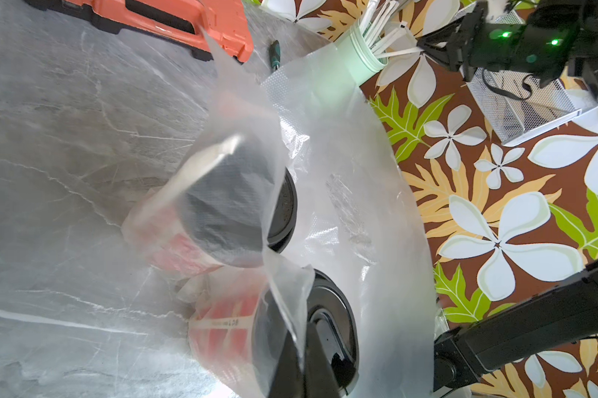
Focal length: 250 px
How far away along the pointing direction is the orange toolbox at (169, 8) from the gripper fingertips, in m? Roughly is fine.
0.35 m.
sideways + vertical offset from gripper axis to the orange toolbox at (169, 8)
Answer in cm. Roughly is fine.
18 cm left and 15 cm up.
